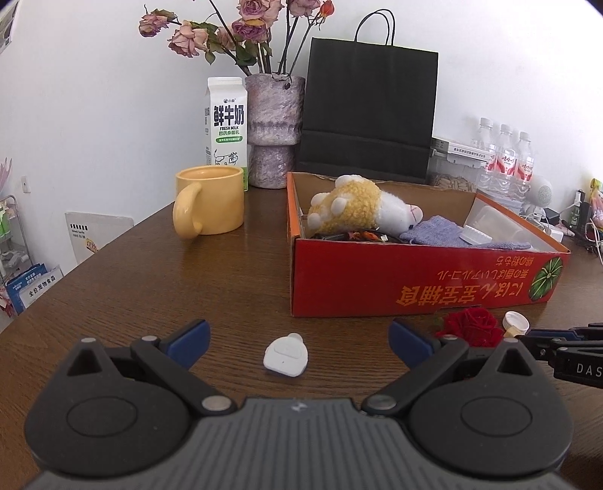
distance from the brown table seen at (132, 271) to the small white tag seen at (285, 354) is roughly 20 centimeters
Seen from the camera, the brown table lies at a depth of 27 centimeters.
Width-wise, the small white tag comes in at 3 centimeters.
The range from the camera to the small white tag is 17 centimeters.
